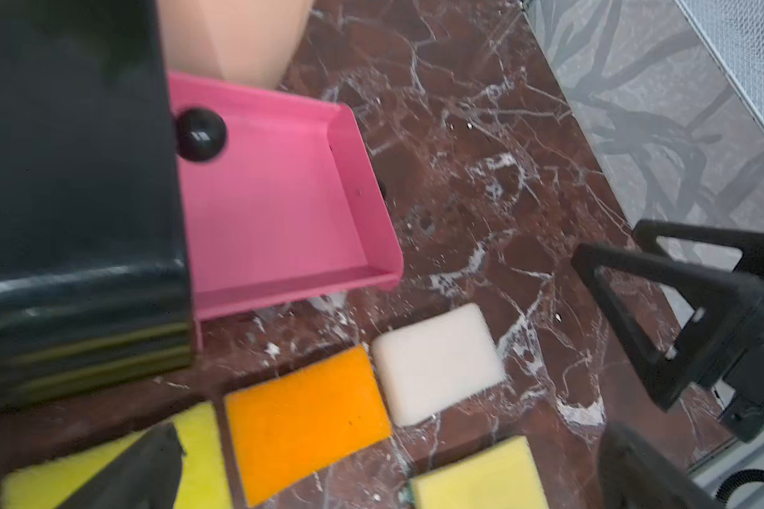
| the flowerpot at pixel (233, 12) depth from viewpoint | 27.9 centimetres |
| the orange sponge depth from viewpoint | 31.6 centimetres |
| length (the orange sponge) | 11.4 centimetres |
